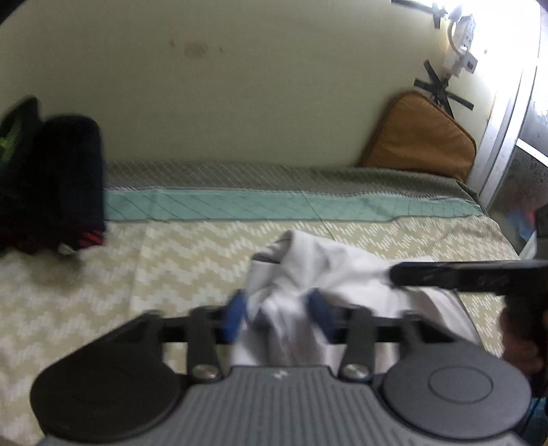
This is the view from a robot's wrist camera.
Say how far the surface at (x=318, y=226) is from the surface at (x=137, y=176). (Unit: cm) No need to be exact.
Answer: 29 cm.
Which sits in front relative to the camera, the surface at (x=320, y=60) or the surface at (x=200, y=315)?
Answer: The surface at (x=200, y=315).
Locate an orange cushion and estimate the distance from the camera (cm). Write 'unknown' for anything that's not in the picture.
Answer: (x=421, y=137), 46 cm
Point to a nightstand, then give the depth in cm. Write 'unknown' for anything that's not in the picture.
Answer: unknown
